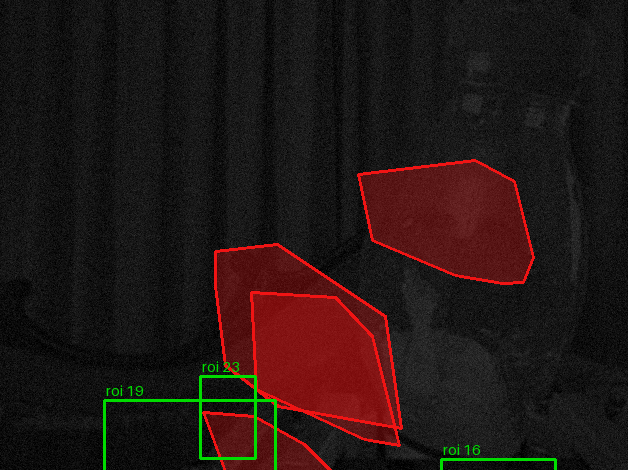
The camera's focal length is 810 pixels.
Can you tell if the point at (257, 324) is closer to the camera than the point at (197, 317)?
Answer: Yep
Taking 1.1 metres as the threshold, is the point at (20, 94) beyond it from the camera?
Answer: Yep
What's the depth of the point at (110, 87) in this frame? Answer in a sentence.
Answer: Seen from the camera, the point at (110, 87) lies at a depth of 2.62 metres.
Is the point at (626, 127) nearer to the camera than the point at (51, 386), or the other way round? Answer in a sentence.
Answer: In the depth comparison of the point at (51, 386) and the point at (626, 127), the closer one is the point at (51, 386).
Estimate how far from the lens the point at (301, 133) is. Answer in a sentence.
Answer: The point at (301, 133) has a depth from the camera of 2.55 metres.
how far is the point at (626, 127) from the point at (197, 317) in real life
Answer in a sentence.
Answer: Between the point at (197, 317) and the point at (626, 127), the distance is 1.53 metres.
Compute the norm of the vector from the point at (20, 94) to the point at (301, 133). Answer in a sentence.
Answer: The point at (20, 94) and the point at (301, 133) sit about 0.89 metres from each other.
